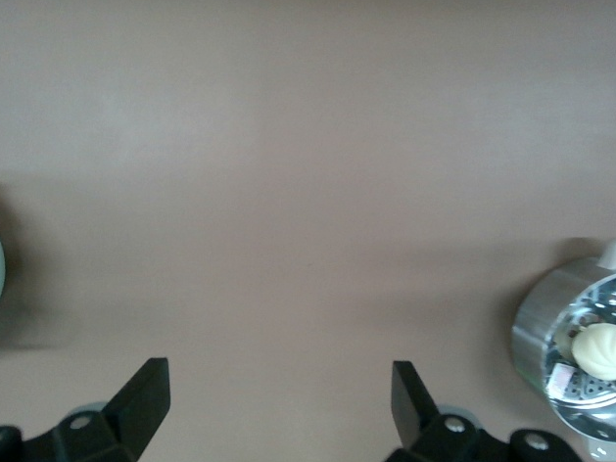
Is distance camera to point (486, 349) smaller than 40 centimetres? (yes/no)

no

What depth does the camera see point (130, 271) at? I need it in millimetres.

536 millimetres or so.

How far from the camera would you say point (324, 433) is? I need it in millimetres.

Around 575 millimetres.

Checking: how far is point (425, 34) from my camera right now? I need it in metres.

Approximately 0.490 metres.

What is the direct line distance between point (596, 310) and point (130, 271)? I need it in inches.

About 26.6 inches, straight-line.

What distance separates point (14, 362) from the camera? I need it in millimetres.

Close to 556 millimetres.

